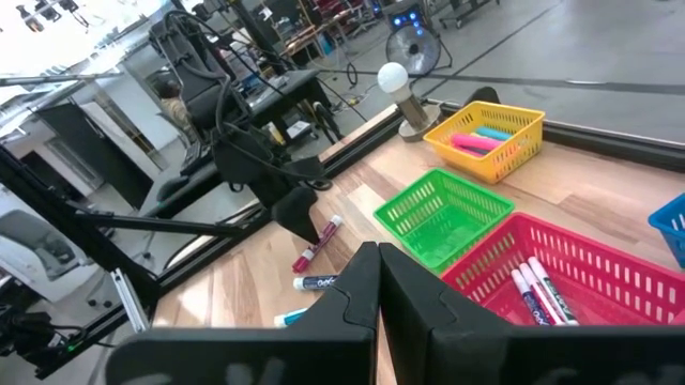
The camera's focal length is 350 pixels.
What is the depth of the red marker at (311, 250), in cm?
59.3
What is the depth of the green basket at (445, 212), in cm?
46.0
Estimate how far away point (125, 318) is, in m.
0.713
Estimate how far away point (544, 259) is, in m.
0.331
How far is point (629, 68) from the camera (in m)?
1.958
